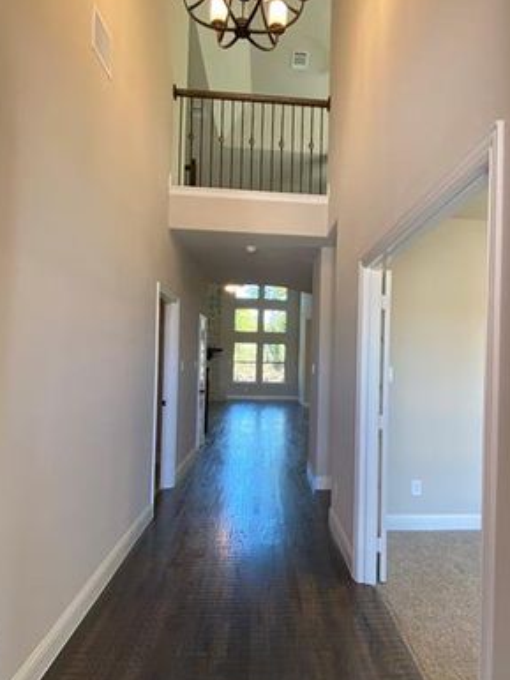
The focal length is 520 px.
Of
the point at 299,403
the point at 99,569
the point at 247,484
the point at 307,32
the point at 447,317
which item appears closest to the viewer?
the point at 99,569

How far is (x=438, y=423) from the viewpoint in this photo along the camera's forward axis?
14.4 feet

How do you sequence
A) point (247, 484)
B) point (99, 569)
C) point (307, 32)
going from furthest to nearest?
point (307, 32), point (247, 484), point (99, 569)

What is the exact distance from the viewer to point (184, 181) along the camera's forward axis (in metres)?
6.42

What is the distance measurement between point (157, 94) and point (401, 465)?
13.1 ft

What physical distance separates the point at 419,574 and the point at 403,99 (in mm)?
3015

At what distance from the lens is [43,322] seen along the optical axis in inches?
101

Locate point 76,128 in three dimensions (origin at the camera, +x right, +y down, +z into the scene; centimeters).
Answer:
(-95, -114, 295)

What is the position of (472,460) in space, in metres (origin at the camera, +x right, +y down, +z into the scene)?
(1.91, 1.06, 4.39)

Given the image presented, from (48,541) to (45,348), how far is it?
94cm

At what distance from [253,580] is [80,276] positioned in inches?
88.2

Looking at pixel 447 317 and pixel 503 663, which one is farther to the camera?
pixel 447 317

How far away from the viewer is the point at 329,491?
227 inches

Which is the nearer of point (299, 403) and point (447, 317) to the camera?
point (447, 317)

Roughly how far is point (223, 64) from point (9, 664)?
957 centimetres

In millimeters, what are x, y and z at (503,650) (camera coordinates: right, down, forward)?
(723, 903, 1431)

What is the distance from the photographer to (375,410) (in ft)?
11.2

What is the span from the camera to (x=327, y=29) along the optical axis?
8725 mm

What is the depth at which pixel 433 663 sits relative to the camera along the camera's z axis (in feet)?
8.22

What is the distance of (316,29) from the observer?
858 cm

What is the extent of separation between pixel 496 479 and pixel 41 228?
86.3 inches

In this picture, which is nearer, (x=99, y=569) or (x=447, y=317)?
(x=99, y=569)

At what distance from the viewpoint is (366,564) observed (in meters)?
3.40
